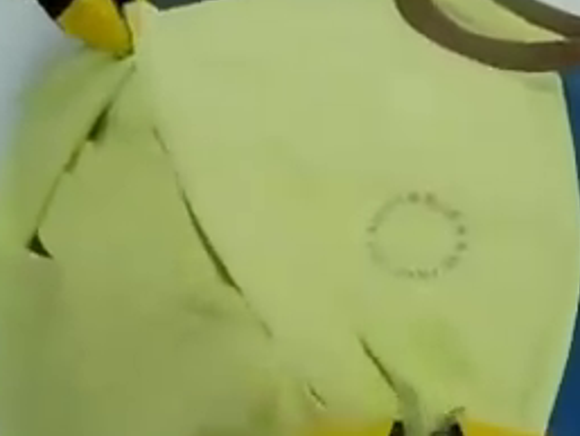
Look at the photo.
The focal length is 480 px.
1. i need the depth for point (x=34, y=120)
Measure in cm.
25.4 centimetres
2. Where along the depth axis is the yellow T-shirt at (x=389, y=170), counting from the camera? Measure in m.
0.174 metres
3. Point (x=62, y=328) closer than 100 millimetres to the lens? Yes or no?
no
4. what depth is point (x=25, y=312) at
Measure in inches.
7.4 inches
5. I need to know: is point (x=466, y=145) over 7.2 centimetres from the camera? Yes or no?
yes
